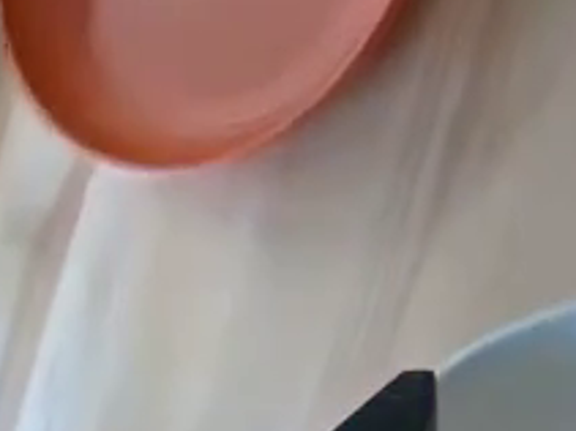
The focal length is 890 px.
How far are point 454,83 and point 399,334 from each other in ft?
0.281

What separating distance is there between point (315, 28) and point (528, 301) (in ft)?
0.408

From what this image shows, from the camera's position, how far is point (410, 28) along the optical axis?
11.99 inches

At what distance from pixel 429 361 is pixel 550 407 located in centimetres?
4.9

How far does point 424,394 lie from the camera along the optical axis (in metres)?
0.094

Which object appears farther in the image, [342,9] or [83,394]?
[83,394]

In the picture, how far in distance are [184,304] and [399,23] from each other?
5.24 inches

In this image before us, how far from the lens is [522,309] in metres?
0.268

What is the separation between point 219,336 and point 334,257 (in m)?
0.057

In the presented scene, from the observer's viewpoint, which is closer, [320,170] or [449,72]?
[449,72]

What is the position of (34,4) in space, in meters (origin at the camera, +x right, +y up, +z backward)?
(-0.099, 0.084, -0.382)

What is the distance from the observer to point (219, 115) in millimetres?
332

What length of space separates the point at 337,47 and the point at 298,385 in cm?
11.8

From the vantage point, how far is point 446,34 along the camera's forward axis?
296 millimetres

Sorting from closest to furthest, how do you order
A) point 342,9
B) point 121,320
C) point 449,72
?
point 449,72 < point 342,9 < point 121,320

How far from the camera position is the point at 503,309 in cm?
27.2

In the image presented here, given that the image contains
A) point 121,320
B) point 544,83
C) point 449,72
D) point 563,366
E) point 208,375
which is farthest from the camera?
point 121,320

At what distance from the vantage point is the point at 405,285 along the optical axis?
0.294 meters

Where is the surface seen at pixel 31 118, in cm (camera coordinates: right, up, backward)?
(-10.8, 4.1, -41.1)

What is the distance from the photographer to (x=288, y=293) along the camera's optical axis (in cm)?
32.1

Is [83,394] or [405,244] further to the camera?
[83,394]

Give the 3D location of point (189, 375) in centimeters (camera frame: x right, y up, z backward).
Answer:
(-3.5, -6.0, -34.3)

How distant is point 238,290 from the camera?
0.334 m
